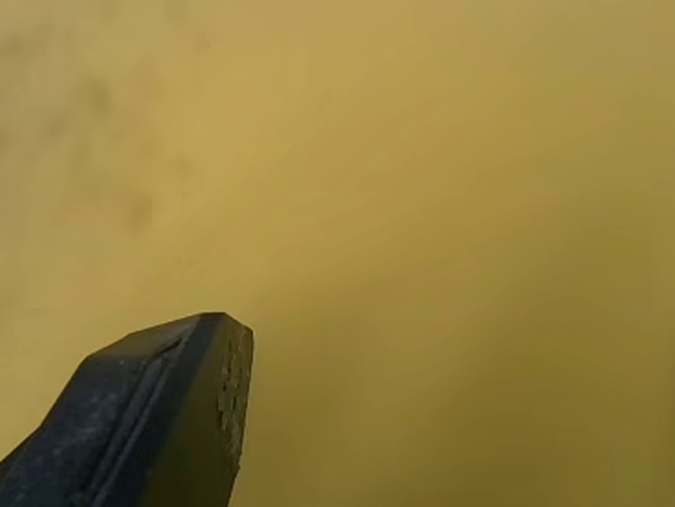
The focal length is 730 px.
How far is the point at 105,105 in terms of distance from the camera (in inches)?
6.14

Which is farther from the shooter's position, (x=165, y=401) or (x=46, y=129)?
(x=46, y=129)

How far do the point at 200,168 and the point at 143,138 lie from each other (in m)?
0.015

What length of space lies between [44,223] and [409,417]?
0.084m

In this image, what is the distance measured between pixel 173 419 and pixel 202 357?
1.1 centimetres

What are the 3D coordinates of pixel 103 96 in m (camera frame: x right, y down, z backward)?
(-0.048, -0.032, -0.157)

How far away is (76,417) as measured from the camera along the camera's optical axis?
70mm

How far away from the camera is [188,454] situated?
74 mm

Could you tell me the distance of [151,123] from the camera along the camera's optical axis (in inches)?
5.97

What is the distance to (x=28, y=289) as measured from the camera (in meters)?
0.139

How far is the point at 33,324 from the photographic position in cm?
13.5

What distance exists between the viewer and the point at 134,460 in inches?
2.58

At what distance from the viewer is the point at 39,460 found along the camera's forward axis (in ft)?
0.217

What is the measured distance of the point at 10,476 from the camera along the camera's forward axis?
6.5cm

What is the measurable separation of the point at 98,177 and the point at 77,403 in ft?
0.276

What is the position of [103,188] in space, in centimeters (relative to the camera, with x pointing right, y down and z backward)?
(-4.5, -1.2, -14.7)

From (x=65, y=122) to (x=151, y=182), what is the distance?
0.026 meters

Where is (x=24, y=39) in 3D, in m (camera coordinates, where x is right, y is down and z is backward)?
(-0.068, -0.047, -0.169)
